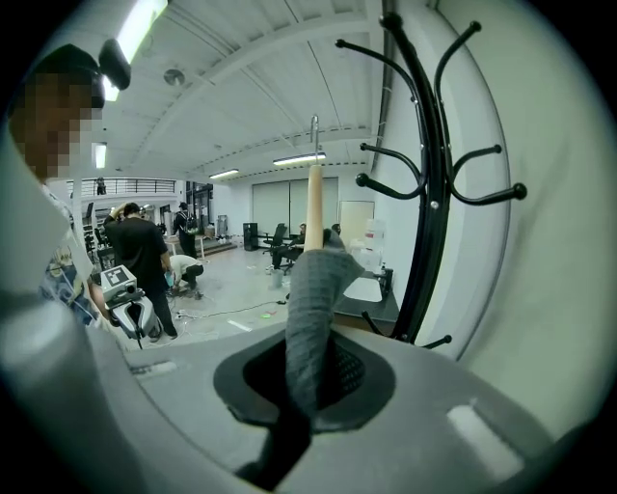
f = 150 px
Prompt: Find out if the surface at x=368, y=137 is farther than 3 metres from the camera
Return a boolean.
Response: False

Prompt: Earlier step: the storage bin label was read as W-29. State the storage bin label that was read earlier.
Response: W-29

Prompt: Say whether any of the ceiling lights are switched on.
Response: Yes, some ceiling lights are on.

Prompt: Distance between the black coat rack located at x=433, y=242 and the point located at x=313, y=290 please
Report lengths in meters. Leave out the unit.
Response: 0.22

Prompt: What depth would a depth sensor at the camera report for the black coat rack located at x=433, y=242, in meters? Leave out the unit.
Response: 0.19

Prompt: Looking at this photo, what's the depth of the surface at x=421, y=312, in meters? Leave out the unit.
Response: 0.21

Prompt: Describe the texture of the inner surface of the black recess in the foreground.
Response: perforated, mesh-like grid

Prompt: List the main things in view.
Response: coat rack, people, wooden rod with a metal hook, grey fabric-like covering, office chairs

